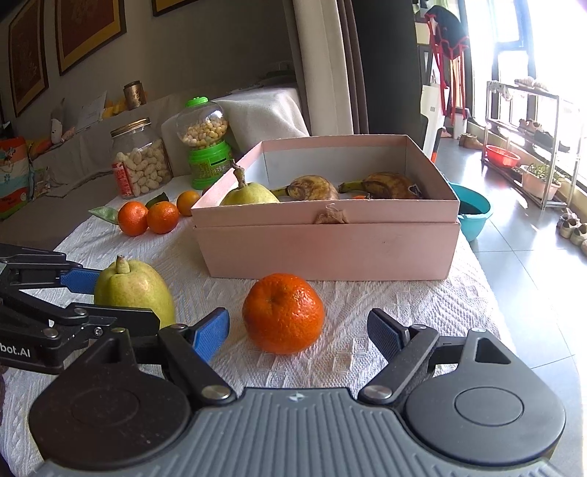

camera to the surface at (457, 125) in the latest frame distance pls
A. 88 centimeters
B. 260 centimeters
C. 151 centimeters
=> B
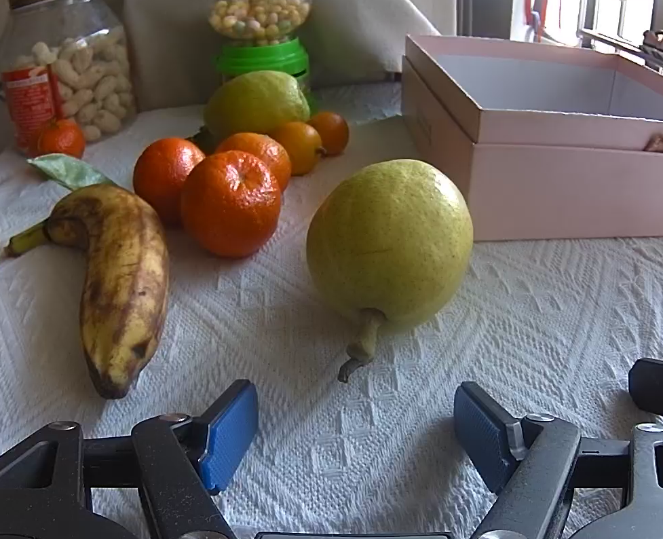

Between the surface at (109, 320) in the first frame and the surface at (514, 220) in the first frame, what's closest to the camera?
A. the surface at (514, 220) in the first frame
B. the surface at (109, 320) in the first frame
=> B
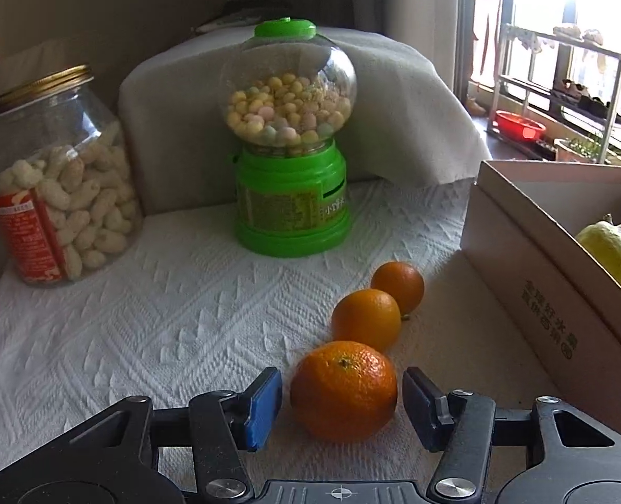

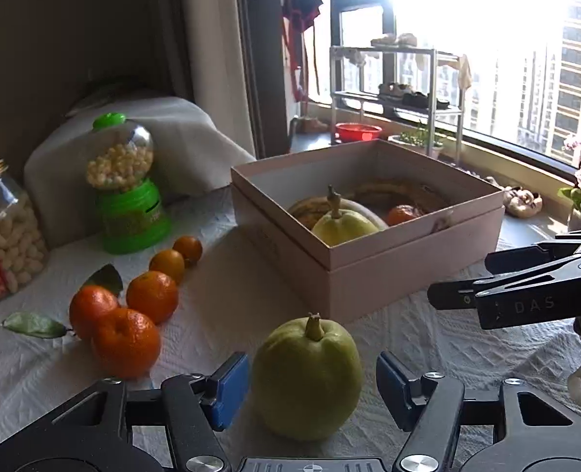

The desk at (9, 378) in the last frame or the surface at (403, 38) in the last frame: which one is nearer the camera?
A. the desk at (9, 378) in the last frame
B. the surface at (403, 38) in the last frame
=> A
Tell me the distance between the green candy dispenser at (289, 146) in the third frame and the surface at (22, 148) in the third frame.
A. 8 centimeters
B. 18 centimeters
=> B
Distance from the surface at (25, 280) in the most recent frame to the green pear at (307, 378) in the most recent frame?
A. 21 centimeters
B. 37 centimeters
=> B
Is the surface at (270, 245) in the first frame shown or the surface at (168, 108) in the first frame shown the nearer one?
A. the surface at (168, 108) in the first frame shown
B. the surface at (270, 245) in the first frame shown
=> B
